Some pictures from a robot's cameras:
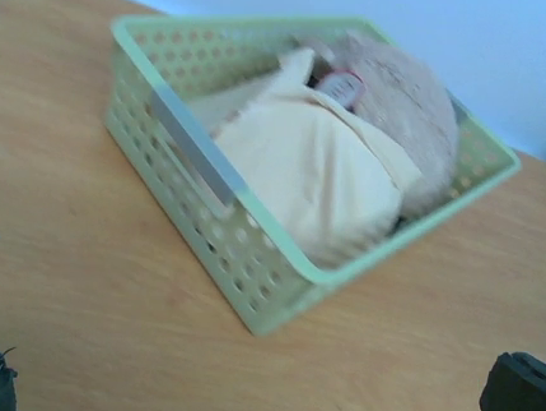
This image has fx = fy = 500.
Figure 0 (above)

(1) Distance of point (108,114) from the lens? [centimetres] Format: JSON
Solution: {"answer_cm": 35}
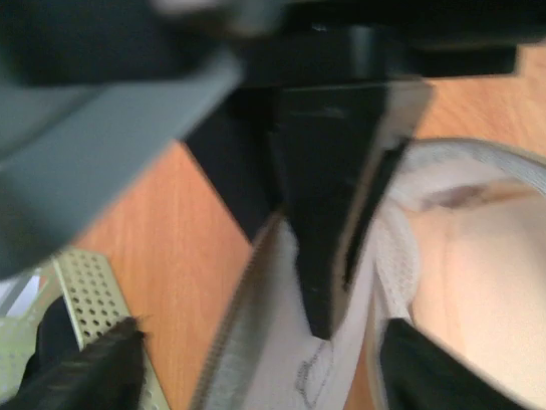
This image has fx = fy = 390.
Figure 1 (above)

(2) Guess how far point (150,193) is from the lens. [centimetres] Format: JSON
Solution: {"answer_cm": 50}
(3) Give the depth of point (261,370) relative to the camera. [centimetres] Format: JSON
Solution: {"answer_cm": 10}
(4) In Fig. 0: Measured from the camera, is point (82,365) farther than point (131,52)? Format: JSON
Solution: {"answer": false}
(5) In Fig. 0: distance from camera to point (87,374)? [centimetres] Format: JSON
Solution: {"answer_cm": 25}
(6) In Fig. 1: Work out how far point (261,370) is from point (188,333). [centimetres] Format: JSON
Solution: {"answer_cm": 34}
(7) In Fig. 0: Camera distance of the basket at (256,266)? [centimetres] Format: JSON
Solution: {"answer_cm": 28}
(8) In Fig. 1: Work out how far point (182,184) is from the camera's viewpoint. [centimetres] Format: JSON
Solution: {"answer_cm": 47}
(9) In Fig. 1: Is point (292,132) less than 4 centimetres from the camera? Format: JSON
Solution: {"answer": false}
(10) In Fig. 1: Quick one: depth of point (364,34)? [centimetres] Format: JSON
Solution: {"answer_cm": 7}
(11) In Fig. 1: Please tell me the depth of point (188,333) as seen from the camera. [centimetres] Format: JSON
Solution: {"answer_cm": 41}
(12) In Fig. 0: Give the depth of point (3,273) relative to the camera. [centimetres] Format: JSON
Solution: {"answer_cm": 26}
